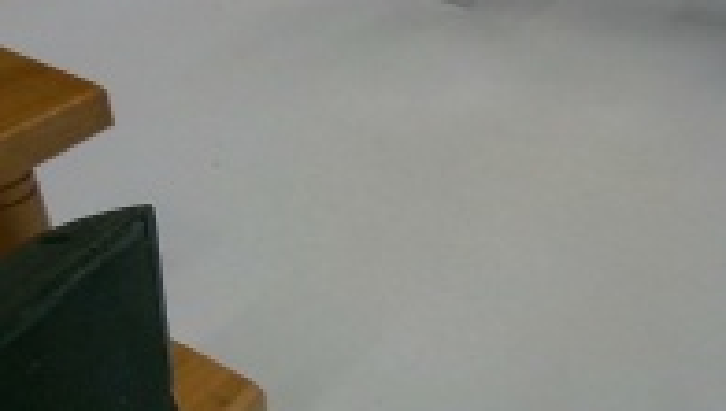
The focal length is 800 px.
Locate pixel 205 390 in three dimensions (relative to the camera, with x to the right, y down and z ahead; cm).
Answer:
(-3.6, 4.4, 19.7)

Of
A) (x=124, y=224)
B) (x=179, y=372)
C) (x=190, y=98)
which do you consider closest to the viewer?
(x=124, y=224)

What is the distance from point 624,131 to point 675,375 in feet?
0.444

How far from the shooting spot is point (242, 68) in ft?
1.183

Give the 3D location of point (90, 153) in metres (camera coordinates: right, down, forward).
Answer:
(-0.096, -0.019, 0.305)

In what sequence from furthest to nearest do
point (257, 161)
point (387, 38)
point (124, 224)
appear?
1. point (387, 38)
2. point (257, 161)
3. point (124, 224)

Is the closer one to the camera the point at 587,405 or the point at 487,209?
the point at 587,405

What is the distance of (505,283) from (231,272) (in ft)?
0.276

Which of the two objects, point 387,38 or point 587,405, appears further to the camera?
point 387,38

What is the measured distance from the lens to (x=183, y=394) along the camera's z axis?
196 mm

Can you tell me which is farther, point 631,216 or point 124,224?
point 631,216

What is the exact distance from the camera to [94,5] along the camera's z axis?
0.410 m

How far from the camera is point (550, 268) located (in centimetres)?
25.4

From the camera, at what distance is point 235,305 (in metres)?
0.242

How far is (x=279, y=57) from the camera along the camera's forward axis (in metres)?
0.370

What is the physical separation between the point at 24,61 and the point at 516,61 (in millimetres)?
246

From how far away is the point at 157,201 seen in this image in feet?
0.925

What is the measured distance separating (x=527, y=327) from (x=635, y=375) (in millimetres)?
34

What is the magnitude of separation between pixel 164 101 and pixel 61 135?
0.176m

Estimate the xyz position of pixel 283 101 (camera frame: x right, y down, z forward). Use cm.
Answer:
(-3.1, -4.3, 33.9)

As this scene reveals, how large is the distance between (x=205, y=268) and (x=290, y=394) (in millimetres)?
58

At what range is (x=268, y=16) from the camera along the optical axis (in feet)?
1.335

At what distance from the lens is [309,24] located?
401 mm
